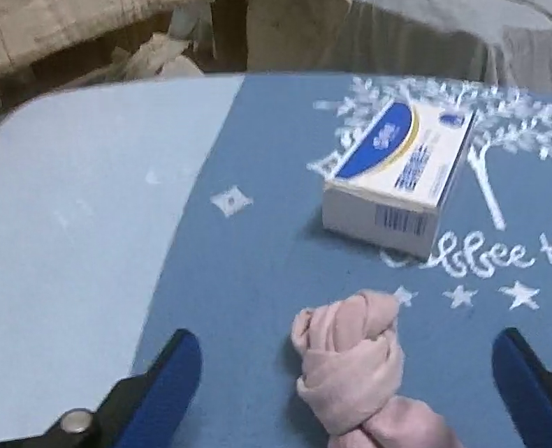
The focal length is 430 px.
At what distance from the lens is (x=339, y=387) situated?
12.0cm

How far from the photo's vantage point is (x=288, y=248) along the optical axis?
206 mm

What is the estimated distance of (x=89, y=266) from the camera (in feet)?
0.69

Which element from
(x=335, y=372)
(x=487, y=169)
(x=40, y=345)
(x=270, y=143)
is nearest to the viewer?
(x=335, y=372)

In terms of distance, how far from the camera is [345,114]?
0.30 m

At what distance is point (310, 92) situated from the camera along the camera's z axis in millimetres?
328

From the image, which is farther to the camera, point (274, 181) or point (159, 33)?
point (159, 33)

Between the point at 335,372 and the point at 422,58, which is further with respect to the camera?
the point at 422,58

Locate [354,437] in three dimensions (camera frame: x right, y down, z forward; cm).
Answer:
(2.2, 6.5, 11.8)

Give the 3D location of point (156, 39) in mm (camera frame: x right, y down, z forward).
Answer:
(-653, -948, 2041)

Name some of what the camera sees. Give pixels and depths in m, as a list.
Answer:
- pink sock [356, 382]: 0.118 m

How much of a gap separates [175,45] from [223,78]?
6.079 feet

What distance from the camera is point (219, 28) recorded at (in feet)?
2.14

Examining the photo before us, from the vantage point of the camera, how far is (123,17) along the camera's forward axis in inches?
19.51

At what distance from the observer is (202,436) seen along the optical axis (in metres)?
0.14

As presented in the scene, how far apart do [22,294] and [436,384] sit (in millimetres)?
206

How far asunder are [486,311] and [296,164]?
0.14 metres

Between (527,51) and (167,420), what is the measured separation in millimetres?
911
